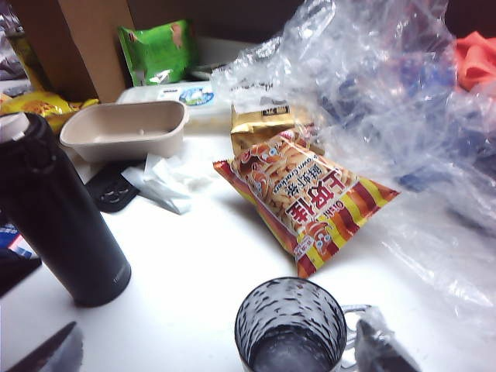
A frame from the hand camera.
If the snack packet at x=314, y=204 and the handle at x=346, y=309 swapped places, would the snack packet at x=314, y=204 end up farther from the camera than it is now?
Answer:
no
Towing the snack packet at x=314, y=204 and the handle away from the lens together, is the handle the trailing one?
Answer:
yes
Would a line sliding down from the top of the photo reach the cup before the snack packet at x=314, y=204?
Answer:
no
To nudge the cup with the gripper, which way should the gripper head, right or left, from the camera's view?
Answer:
right
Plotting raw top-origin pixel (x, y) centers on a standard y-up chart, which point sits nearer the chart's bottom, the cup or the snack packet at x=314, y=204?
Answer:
the snack packet
